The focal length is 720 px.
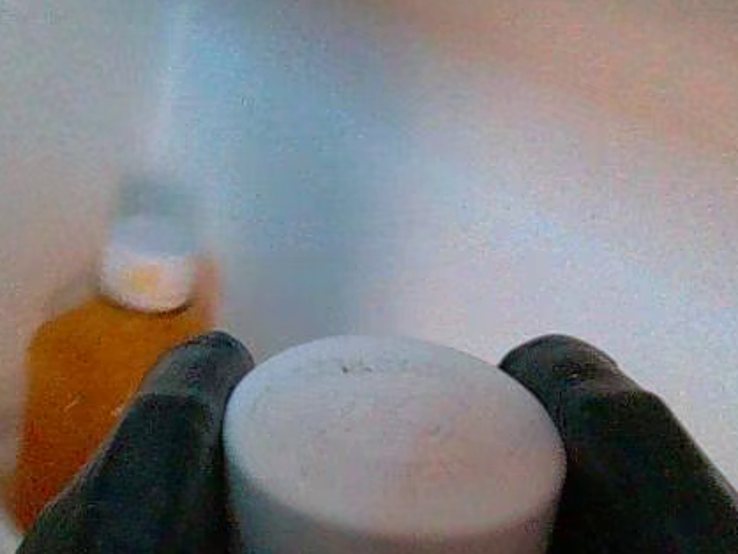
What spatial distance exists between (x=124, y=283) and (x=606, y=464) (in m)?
0.158

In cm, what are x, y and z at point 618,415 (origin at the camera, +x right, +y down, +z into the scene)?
(2.5, 1.4, 7.2)

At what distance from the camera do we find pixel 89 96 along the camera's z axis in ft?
0.659

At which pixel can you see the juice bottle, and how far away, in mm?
(105, 373), 204 mm

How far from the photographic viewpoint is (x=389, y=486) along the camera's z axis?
0.069 m

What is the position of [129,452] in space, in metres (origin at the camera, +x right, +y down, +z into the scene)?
(-0.023, 0.017, 0.064)

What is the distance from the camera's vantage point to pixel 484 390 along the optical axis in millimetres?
83

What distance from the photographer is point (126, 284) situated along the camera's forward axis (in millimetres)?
195

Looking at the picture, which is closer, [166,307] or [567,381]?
[567,381]

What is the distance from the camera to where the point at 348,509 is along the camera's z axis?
0.215ft

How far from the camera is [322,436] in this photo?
0.074 metres

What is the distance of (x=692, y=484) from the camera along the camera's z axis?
6.4 centimetres

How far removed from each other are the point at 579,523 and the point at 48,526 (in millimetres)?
51

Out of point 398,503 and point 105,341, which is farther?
point 105,341

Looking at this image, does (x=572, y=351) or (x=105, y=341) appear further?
(x=105, y=341)

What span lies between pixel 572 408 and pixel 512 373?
1.8 centimetres

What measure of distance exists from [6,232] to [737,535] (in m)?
0.199

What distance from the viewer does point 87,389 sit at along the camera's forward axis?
20.6cm
